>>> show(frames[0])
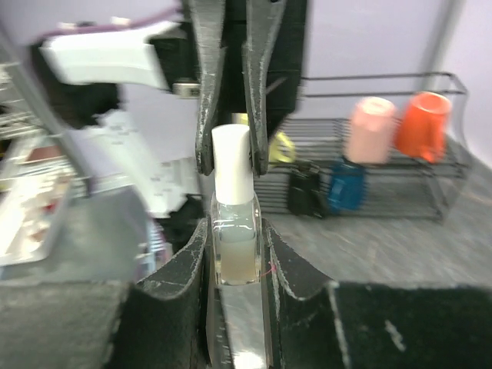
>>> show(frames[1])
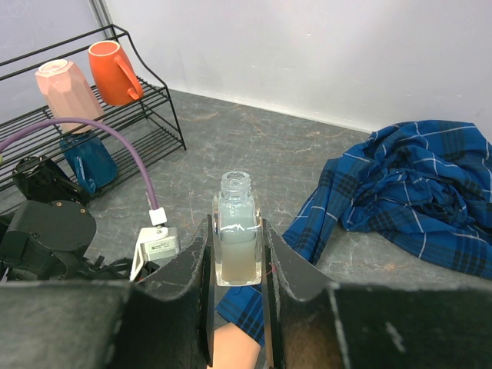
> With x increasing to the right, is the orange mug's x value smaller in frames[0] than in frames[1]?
no
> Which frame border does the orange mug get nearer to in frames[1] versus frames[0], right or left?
left
